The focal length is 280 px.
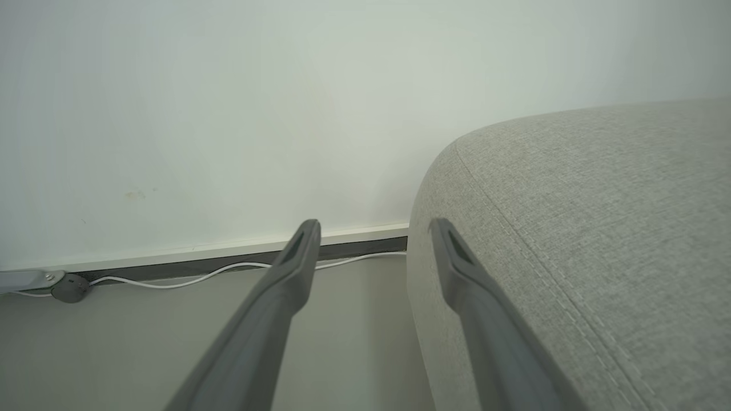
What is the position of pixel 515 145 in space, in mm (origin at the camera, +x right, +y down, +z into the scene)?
(115, -45, 214)

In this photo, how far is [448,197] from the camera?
23.2 centimetres

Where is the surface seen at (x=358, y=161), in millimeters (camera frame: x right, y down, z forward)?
(-10, -68, 449)

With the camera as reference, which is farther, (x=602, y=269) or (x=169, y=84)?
(x=169, y=84)

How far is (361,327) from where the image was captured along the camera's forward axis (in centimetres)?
42.8

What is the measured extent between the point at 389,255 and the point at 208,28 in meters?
0.435

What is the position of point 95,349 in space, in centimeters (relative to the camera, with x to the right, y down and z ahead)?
(-43.3, 23.3, 42.9)

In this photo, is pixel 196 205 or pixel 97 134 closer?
pixel 97 134

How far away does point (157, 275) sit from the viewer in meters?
0.532

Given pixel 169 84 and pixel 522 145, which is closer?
pixel 522 145

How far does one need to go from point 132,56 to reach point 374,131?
31.8 cm

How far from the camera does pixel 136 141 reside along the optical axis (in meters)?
0.393

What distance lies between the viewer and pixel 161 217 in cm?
47.5

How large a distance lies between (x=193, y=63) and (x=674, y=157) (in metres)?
0.459

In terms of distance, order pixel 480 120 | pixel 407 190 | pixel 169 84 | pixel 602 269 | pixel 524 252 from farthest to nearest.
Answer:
pixel 407 190 → pixel 480 120 → pixel 169 84 → pixel 524 252 → pixel 602 269

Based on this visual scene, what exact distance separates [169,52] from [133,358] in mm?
445

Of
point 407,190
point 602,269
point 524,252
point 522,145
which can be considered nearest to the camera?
point 602,269

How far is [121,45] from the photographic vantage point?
322 mm

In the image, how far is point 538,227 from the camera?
15.4 cm

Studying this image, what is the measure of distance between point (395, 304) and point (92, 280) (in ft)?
1.921

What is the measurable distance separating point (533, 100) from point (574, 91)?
60mm

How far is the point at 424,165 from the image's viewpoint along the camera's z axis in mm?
463

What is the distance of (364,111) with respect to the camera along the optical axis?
40.0cm
